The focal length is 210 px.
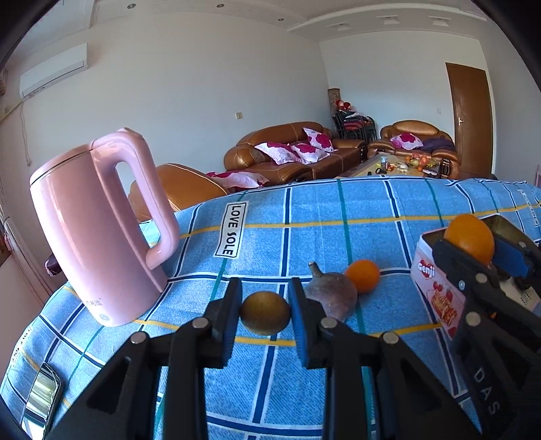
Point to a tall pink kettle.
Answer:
(98, 230)

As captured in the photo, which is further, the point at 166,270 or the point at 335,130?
the point at 335,130

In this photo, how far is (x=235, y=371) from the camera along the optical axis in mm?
141

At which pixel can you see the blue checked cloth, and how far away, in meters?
(338, 210), 0.267 meters

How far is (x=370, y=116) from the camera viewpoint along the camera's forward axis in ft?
10.445

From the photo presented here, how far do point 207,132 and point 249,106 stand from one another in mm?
755

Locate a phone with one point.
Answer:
(42, 396)

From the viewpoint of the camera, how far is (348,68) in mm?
2927

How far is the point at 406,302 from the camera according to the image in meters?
0.158

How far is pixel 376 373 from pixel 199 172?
110.5 centimetres

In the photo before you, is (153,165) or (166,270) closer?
(153,165)

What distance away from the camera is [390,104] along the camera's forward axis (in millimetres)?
2792

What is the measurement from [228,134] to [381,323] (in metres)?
2.537

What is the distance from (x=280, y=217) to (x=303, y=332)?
21.3 centimetres

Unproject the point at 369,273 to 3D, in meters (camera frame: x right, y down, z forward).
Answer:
(0.100, 0.040, 0.177)

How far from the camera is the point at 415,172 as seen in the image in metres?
1.301

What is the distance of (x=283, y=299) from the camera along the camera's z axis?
0.344 feet

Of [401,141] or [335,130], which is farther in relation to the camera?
[335,130]

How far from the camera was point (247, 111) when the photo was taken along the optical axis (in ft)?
7.778

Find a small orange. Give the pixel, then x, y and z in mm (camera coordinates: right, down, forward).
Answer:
(362, 276), at (93, 42, 177)

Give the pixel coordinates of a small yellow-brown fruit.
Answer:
(265,313)

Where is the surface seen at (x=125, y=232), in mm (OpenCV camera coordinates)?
(-158, 1, 198)

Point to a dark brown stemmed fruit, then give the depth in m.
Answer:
(333, 296), 0.149 m
